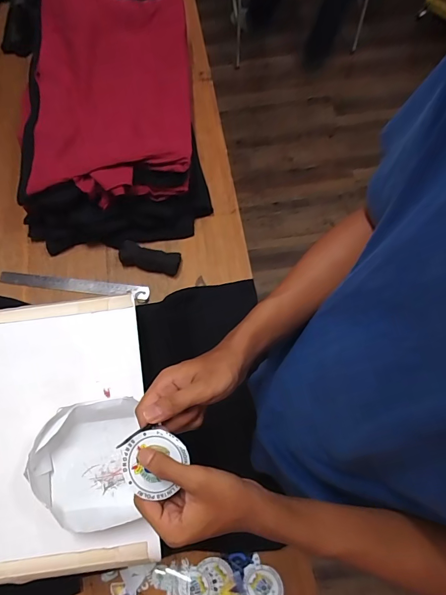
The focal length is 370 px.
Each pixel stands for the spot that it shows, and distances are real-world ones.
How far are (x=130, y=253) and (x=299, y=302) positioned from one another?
47.1 cm

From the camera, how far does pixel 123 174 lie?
74.3 cm

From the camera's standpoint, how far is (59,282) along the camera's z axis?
0.774 meters

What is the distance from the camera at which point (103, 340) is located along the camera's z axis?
0.562m

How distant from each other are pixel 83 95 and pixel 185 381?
31.69 inches

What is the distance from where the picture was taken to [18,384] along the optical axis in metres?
0.522

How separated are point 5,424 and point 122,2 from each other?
2.981ft

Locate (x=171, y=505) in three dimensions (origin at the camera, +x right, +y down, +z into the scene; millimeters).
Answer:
(-51, 202, 325)

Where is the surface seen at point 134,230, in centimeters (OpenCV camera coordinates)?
(-19.4, -13.1, 80.8)

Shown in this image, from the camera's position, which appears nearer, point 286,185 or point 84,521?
point 84,521

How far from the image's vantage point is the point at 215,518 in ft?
1.010

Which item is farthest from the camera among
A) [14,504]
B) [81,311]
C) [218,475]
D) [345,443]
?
[81,311]

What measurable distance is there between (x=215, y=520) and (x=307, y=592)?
45.4 centimetres

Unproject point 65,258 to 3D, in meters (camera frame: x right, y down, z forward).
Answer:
(-0.347, -0.076, 0.799)

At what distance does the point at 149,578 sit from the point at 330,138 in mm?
2019

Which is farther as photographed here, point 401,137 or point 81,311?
point 81,311

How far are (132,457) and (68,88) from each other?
2.863ft

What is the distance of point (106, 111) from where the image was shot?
0.915 metres

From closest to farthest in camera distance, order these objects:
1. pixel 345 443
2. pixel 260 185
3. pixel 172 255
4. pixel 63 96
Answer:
pixel 345 443, pixel 172 255, pixel 63 96, pixel 260 185

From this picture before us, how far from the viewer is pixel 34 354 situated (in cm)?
54.8

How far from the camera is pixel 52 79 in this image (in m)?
0.876

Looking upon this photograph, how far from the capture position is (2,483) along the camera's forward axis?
0.449m
